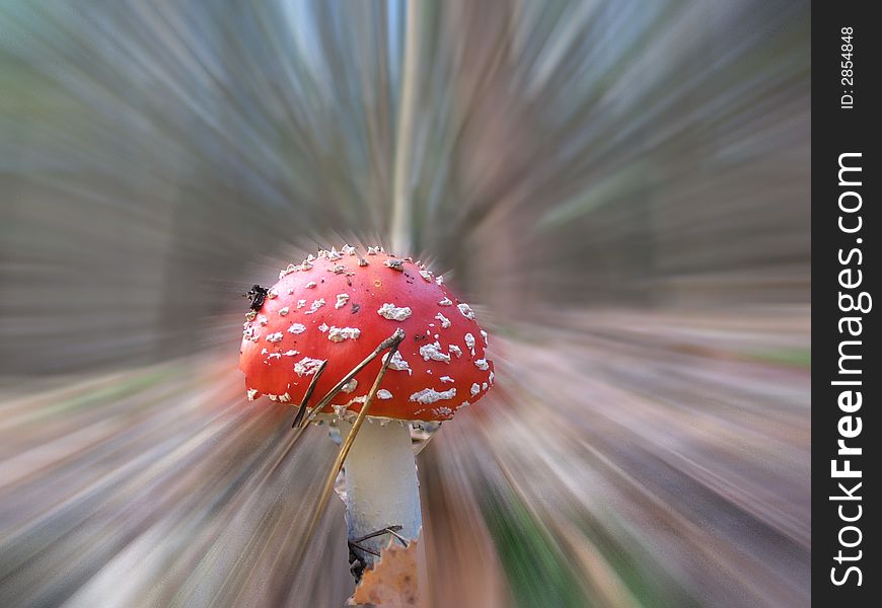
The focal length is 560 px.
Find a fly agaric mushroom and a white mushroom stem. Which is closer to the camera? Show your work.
Fly agaric mushroom: pixel (343, 340), depth ≈ 15.7 cm
White mushroom stem: pixel (381, 483), depth ≈ 18.9 cm
Compare the depths: 15.7 < 18.9
Closer to the camera: fly agaric mushroom
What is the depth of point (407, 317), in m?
0.164
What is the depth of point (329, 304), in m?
0.163
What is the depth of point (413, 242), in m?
0.205
